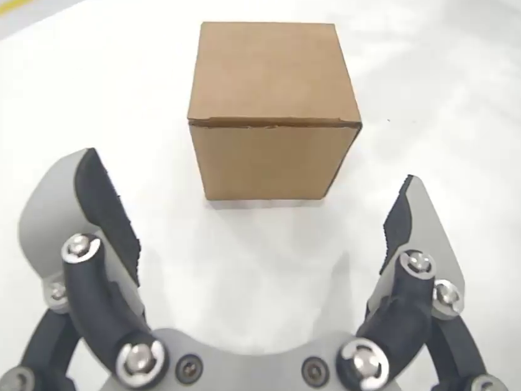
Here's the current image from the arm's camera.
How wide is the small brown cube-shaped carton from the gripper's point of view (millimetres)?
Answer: Best guess: 80 mm.
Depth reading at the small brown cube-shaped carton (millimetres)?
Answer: Roughly 139 mm.
